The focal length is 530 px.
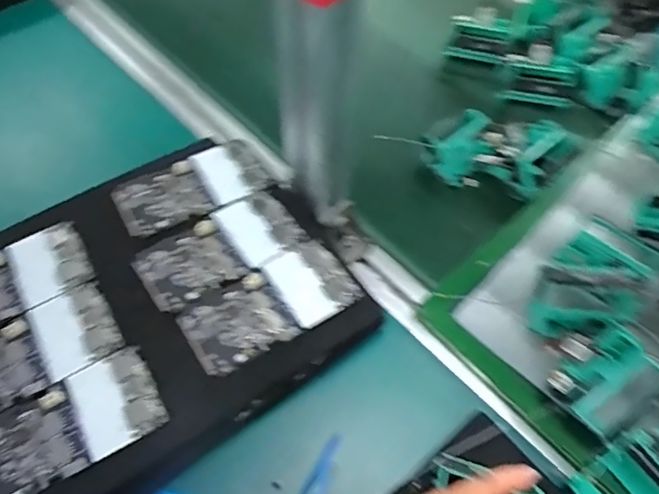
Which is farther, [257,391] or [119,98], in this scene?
[119,98]

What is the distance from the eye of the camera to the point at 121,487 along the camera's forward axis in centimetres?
35.0

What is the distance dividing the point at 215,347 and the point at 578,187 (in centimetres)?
38.2

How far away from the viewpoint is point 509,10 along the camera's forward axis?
71.2 centimetres

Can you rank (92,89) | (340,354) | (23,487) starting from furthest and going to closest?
(92,89), (340,354), (23,487)

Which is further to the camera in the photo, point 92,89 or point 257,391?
point 92,89

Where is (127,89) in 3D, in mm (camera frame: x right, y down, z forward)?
(-420, -326, 1076)

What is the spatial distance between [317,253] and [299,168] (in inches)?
2.84

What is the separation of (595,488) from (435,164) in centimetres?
32.6

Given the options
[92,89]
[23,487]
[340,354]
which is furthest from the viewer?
[92,89]

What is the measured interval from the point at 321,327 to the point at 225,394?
0.087m

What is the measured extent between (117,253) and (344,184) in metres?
0.204

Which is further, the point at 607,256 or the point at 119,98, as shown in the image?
the point at 119,98

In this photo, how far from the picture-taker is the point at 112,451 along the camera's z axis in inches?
14.04

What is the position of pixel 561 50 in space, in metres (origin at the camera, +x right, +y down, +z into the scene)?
(0.264, -0.224, 0.627)

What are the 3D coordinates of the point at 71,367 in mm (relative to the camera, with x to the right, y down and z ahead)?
(-192, 90, 384)

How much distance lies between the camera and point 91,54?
2.948 ft

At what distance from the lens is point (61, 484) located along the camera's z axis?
0.345 metres

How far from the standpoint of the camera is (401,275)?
1.789 ft

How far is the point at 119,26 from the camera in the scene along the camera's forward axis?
0.829m

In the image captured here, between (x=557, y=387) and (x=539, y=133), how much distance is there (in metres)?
0.269

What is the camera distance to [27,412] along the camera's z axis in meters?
0.367

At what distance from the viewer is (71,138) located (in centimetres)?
106.3
